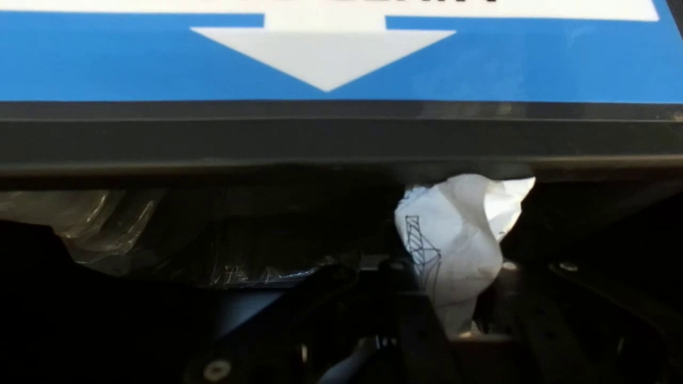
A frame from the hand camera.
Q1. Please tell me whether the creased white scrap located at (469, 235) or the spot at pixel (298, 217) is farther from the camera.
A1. the spot at pixel (298, 217)

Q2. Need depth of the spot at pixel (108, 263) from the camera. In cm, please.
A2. 29.3 cm

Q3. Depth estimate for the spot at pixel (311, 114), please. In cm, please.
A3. 13.1 cm

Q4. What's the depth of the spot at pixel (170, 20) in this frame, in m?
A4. 0.142 m

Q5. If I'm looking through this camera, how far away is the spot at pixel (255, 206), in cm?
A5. 51.5 cm

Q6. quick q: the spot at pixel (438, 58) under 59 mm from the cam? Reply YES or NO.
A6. NO

